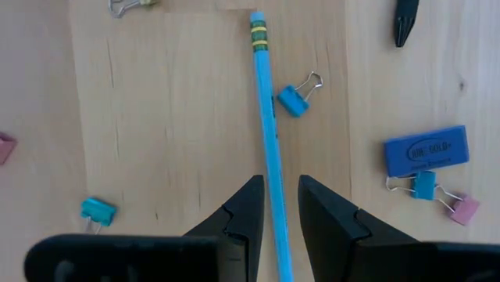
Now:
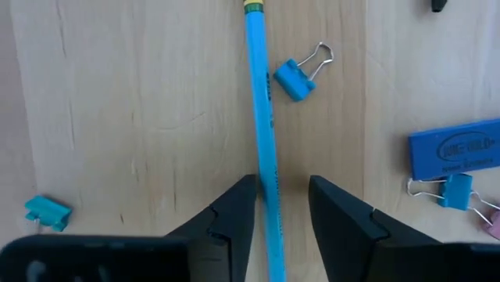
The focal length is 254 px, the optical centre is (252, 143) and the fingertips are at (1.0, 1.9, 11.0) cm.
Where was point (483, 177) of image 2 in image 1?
[444, 173]
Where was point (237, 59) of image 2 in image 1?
[248, 86]
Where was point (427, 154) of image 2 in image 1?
[399, 156]
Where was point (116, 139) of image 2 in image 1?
[152, 149]
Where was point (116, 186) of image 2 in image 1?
[152, 188]
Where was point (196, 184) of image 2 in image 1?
[216, 184]
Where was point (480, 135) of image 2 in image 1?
[439, 140]
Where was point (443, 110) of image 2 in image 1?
[410, 121]
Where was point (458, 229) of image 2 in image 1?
[428, 216]
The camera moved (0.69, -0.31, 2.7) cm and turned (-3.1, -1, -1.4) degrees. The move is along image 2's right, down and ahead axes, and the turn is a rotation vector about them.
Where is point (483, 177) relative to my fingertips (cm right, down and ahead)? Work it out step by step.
Match in image 1: (444, 173)
Lens distortion: small
Without the rotation = (444, 173) rotated by (3.1, 1, 1.4) degrees = (449, 164)
Parallax in x = 449 − 483 = -34 px
Pixels from centre = 449 − 252 = 197 px
Depth = (focal length × move right − pixels from centre × move ahead) ÷ parallax = (254 × 0.69 − 197 × 2.7) ÷ (-34) = (175.26 − 531.9) ÷ (-34) = -356.64 ÷ (-34) = 10.5 cm
Right of the camera ≈ 9.7 cm
Down from the camera ≈ 1.4 cm
Offset = (right, down, depth) − fingertips = (9.7, 1.4, 10.5) − (1.0, 1.9, 11.0) = (8.7, -0.5, -0.5) cm
Between the fingers? no
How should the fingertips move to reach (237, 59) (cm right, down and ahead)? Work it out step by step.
Match in image 1: (248, 86)
Lens distortion: small
Without the rotation = (248, 86) rotated by (3.1, 1, 1.4) degrees = (254, 71)
Parallax in x = 254 − 237 = 17 px
Pixels from centre = 254 − 252 = 2 px
Depth = (focal length × move right − pixels from centre × move ahead) ÷ parallax = (254 × 0.69 − 2 × 2.7) ÷ 17 = (175.26 − 5.4) ÷ 17 = 169.86 ÷ 17 = 10.0 cm
Right of the camera = (x − centre x) × depth ÷ focal length = (237 − 252) × 10.0 ÷ 254 = -0.6 cm
Down from the camera = (y − centre y) × depth ÷ focal length = (59 − 143) × 10.0 ÷ 254 = -3.3 cm
Offset = (right, down, depth) − fingertips = (-0.6, -3.3, 10.0) − (1.0, 1.9, 11.0) = (-1.6, -5.2, -1.0) cm
Between the fingers? no
